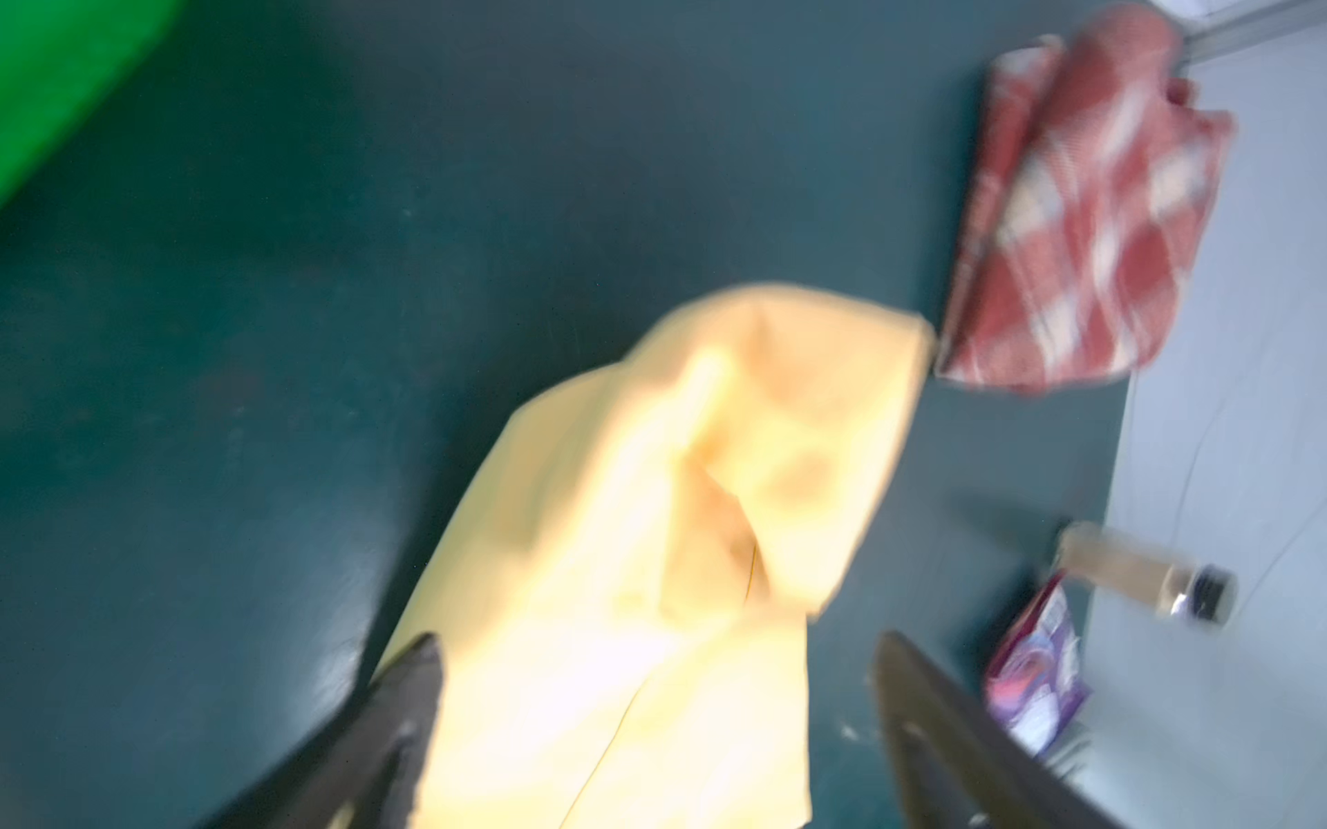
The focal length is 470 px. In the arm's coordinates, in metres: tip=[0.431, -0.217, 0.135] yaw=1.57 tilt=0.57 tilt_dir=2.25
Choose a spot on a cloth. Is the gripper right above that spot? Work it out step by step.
Cloth: pixel (1099, 157)
Where the gripper would land: (524, 492)
Error right in the picture ≈ 0.343 m
Error up in the picture ≈ 0.168 m
Picture right, in the arm's axes = (cos(yaw), sin(yaw)) = (cos(1.57), sin(1.57)) = (0.001, 1.000)
Picture up, in the arm's axes = (-sin(yaw), cos(yaw)) = (-1.000, 0.001)
Move = error right × picture right + error up × picture up = 0.343 × (0.001, 1.000) + 0.168 × (-1.000, 0.001) = (-0.168, 0.343) m
Target = tip + move = (0.431, -0.217) + (-0.168, 0.343) = (0.263, 0.126) m
Length of the move = √((-0.168)² + 0.343²) = 0.382 m
Lined up (within 0.02 m)? 0.382 ≥ 0.02, so no
